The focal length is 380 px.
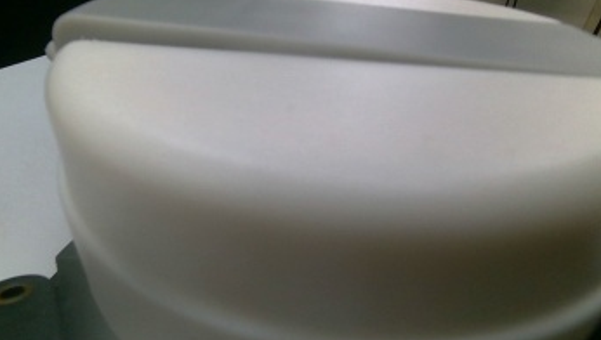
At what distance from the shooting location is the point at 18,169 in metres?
0.228

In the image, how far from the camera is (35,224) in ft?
0.622

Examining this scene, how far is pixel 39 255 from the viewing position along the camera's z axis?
0.174 m

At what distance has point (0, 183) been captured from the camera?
8.49 inches

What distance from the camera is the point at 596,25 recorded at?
1.097 m

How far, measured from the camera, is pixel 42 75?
34.9 centimetres
